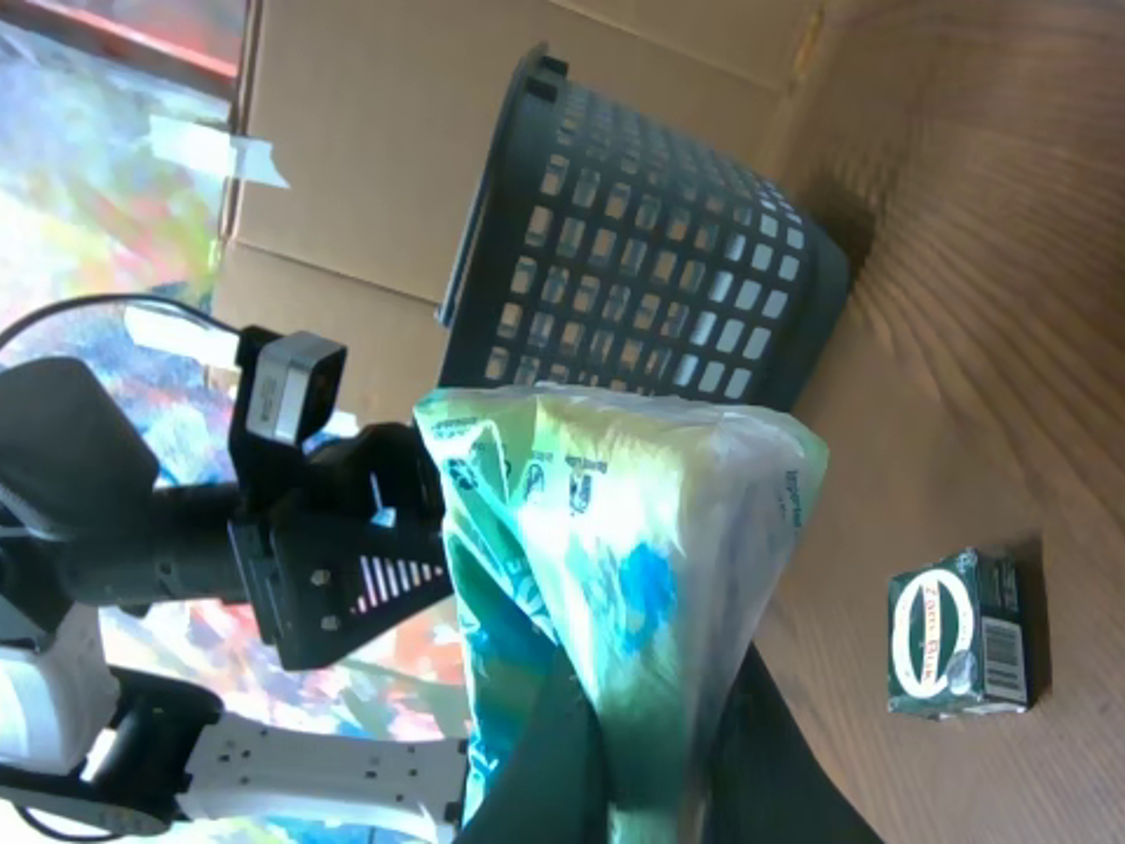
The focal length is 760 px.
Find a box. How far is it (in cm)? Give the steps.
Position in the image: (959, 659)
Edges: (949, 558), (963, 714)
Span in the image = √((963 - 949)² + (714 - 558)²) = 157 px
Real span ≈ 6.4 cm
Depth = focal length × real span / span in the image = 760 × 6.4 / 157 = 31.0 cm
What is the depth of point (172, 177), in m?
0.924
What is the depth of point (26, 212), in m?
0.932
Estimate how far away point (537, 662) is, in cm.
10.3
